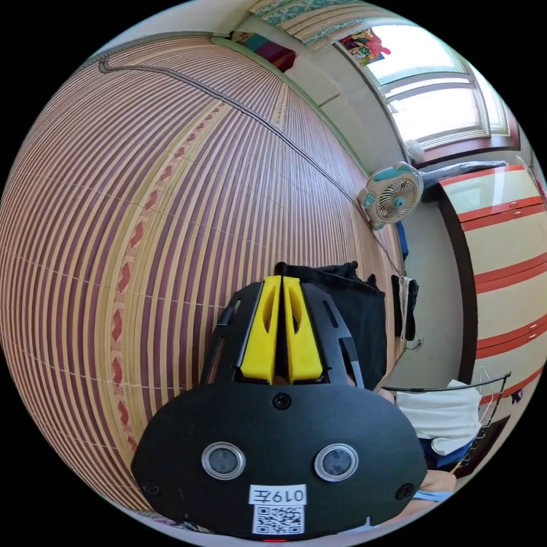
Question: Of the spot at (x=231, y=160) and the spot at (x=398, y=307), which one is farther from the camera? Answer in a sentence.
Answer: Between the spot at (x=398, y=307) and the spot at (x=231, y=160), the more distant from the lens is the spot at (x=398, y=307).

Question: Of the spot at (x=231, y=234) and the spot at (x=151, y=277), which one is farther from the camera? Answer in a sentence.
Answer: Between the spot at (x=151, y=277) and the spot at (x=231, y=234), the more distant from the lens is the spot at (x=231, y=234).

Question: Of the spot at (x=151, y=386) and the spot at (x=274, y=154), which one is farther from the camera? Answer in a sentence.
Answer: Between the spot at (x=274, y=154) and the spot at (x=151, y=386), the more distant from the lens is the spot at (x=274, y=154).

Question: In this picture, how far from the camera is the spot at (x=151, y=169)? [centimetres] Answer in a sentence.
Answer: Relative to the camera, the spot at (x=151, y=169) sits at a depth of 13.2 centimeters.

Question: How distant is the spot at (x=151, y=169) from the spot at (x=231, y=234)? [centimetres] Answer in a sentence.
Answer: The 3D distance between the spot at (x=231, y=234) and the spot at (x=151, y=169) comes to 13.8 centimeters.

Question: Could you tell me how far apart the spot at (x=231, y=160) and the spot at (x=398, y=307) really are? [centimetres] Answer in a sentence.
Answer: Between the spot at (x=231, y=160) and the spot at (x=398, y=307), the distance is 123.1 centimeters.

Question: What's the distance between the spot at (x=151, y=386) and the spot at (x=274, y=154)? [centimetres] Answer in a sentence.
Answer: Measured in 3D, the distance from the spot at (x=151, y=386) to the spot at (x=274, y=154) is 44.0 centimeters.

